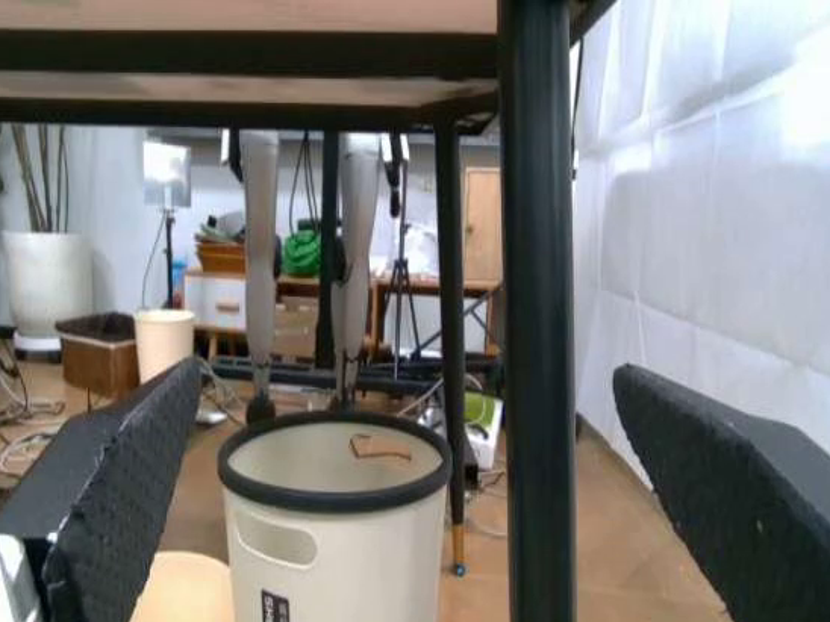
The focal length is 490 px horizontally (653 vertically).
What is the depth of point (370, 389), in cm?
200.7
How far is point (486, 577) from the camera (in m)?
1.113
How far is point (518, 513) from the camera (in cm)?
35.9
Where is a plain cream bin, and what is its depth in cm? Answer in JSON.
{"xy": [335, 495], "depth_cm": 38.2}
